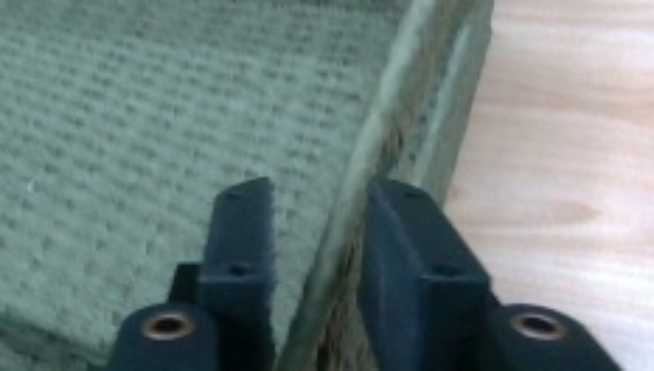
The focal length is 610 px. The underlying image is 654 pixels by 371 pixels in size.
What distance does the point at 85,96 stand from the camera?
0.309 m

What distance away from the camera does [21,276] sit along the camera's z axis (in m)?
0.247

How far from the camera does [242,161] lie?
271 millimetres

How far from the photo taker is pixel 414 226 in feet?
0.285

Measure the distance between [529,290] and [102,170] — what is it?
190 millimetres

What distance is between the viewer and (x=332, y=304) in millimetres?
96

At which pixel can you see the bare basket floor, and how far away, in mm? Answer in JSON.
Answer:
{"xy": [12, 150], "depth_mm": 291}

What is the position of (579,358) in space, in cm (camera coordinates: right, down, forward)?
(2.6, 1.8, 6.7)

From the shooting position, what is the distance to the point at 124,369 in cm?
6.1

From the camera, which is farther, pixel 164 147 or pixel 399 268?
pixel 164 147

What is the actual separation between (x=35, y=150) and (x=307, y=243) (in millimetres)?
151

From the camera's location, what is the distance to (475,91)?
283 mm

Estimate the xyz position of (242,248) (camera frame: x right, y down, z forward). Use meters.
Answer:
(-0.012, 0.009, 0.082)

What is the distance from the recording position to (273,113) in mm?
287

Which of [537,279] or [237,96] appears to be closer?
[537,279]

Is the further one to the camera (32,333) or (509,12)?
(509,12)

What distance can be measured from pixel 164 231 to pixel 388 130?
0.157 meters

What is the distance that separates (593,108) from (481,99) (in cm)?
4.5
